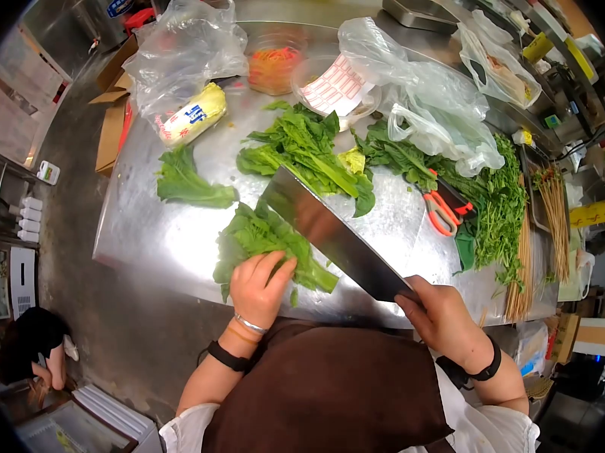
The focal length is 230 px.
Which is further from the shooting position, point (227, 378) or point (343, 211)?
point (343, 211)

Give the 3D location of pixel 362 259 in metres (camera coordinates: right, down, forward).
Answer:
(0.110, 0.061, 0.413)

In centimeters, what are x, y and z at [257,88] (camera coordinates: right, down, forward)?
(-10.2, -31.2, 44.9)

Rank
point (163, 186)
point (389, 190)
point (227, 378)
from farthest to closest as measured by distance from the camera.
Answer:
point (389, 190) → point (163, 186) → point (227, 378)

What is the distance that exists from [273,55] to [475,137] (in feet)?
1.643

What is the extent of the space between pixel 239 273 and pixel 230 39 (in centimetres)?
41.3

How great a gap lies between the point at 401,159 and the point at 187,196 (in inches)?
16.14

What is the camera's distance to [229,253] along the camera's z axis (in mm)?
348

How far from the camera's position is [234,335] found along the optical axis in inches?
12.78

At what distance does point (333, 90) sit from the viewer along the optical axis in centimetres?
41.2

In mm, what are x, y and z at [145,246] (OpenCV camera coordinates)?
(-317, 39, 388)

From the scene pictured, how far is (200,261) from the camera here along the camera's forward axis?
39.5 centimetres

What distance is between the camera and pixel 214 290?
400 millimetres

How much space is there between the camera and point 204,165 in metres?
0.424

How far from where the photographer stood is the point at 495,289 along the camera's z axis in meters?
0.411

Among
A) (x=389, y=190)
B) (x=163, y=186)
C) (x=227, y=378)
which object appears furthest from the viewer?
(x=389, y=190)

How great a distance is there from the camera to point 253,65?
16.05 inches

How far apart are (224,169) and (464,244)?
0.530m

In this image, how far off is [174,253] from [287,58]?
0.471 metres

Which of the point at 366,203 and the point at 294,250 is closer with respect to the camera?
the point at 294,250

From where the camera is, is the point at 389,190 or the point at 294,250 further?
the point at 389,190

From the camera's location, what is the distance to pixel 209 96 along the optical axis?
38.4 cm

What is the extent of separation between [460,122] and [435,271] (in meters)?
0.340
